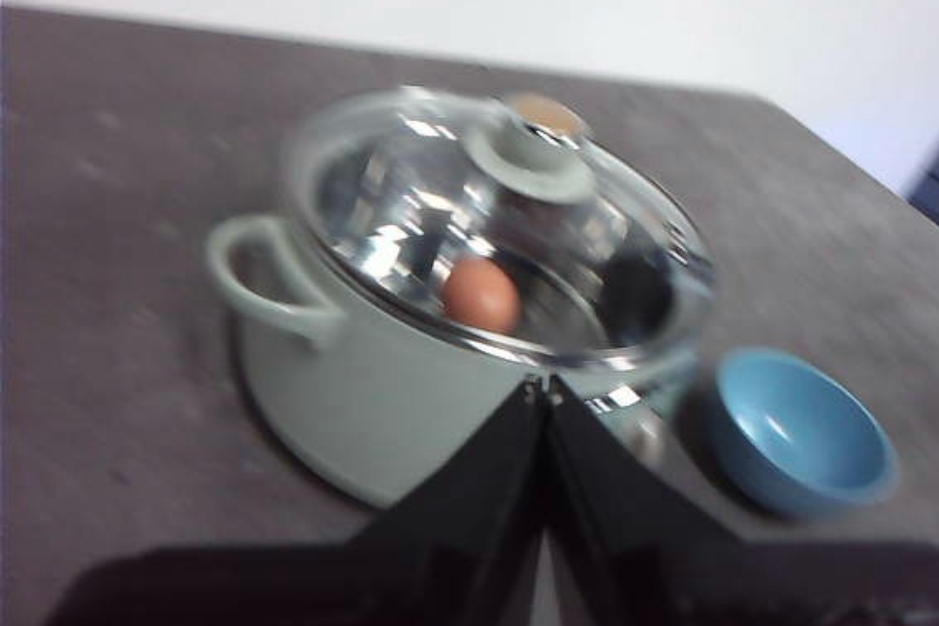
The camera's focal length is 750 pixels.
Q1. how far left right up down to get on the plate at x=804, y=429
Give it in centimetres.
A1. right: 18, down: 23

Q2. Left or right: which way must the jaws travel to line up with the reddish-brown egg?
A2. left

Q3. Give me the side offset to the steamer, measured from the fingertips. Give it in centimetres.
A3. left: 8

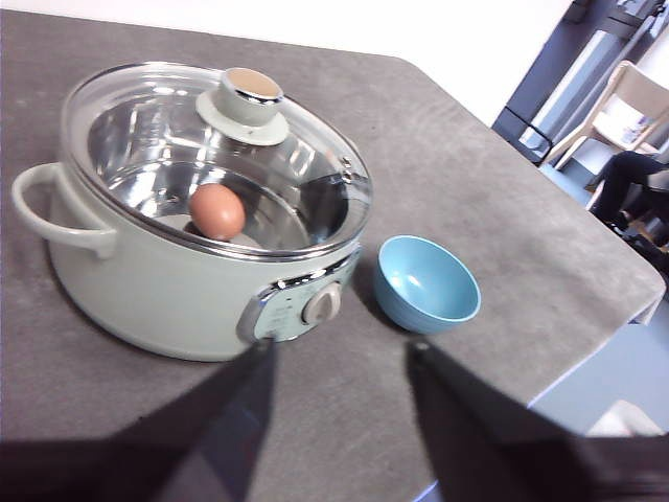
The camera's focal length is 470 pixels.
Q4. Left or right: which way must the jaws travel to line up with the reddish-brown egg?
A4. left

